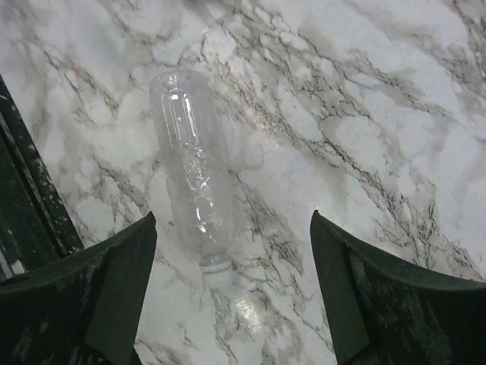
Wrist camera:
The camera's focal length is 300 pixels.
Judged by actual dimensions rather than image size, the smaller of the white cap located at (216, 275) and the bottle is the white cap.
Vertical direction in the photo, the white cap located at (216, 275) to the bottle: up.
